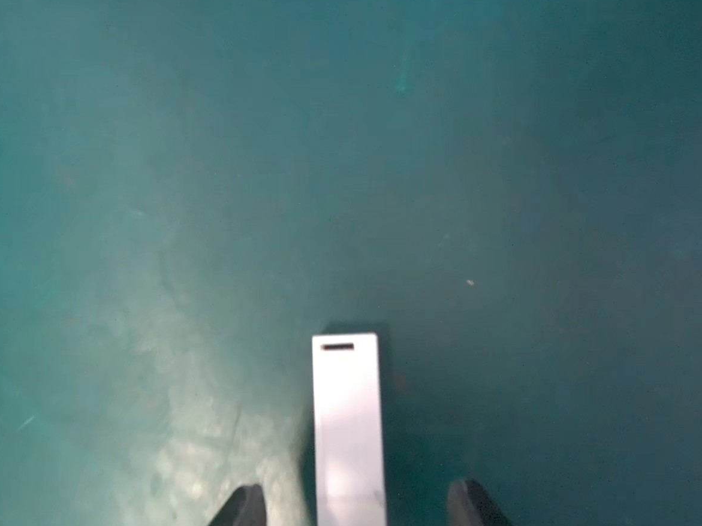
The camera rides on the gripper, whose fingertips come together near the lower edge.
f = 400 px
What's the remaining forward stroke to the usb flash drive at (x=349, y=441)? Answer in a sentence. Along the gripper's pointing direction, the usb flash drive at (x=349, y=441) lies ahead of the fingertips by 14 millimetres.
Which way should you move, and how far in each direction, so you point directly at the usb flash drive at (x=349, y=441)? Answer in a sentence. Getting the TCP in line with the usb flash drive at (x=349, y=441) takes 0 millimetres to the right and 9 millimetres up.
